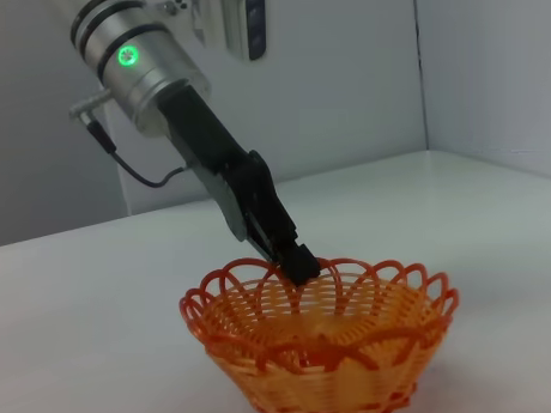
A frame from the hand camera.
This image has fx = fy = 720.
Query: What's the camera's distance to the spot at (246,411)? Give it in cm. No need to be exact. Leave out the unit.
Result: 40
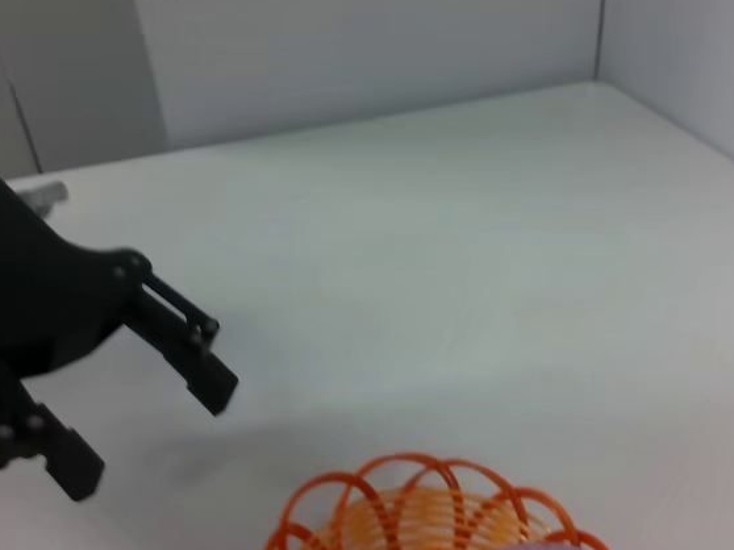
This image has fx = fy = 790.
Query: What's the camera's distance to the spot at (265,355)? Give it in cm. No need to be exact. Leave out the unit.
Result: 43
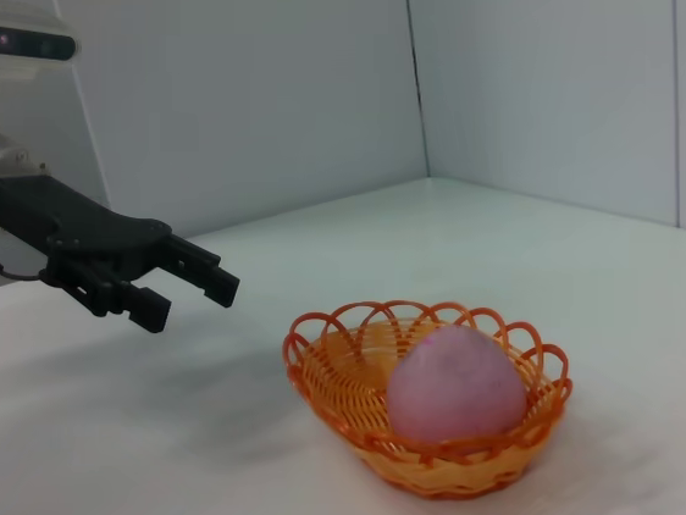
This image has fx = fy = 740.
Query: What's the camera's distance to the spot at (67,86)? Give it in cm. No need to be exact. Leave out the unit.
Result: 103
